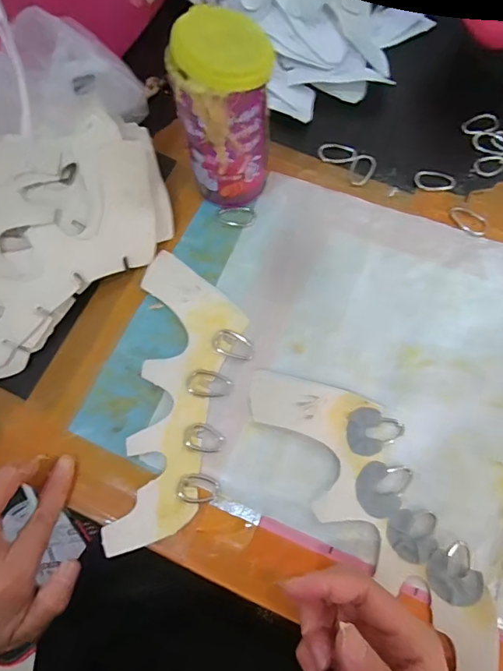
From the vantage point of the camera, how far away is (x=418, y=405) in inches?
12.42

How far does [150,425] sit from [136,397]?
2.5cm

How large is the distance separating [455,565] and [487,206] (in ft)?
0.95

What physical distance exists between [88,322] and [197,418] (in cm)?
12.3

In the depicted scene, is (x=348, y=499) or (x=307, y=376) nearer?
(x=348, y=499)

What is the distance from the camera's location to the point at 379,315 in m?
0.34

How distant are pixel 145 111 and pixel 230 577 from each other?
1.263 ft

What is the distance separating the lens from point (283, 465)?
0.31m

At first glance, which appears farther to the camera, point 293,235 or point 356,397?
point 293,235

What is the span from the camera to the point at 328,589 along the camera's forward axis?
0.23 m

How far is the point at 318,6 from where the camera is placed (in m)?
0.42

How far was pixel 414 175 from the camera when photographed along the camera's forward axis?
393 millimetres

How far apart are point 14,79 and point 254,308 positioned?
260 millimetres

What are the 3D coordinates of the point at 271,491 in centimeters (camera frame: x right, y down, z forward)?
(1.4, 10.9, 30.4)

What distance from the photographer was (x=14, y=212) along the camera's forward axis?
344 mm

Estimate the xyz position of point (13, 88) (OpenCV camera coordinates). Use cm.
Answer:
(-18.7, -19.4, 35.2)

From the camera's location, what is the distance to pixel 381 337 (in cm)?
33.5

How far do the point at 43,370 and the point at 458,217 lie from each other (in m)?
0.37

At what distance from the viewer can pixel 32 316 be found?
0.34m

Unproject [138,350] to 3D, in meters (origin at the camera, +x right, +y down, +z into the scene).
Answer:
(-0.090, 0.012, 0.348)

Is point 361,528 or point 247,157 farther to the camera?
point 247,157

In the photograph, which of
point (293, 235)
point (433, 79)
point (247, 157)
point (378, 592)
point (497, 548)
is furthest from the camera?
point (433, 79)

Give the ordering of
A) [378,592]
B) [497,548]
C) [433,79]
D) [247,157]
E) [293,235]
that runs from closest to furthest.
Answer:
[378,592] → [497,548] → [247,157] → [293,235] → [433,79]
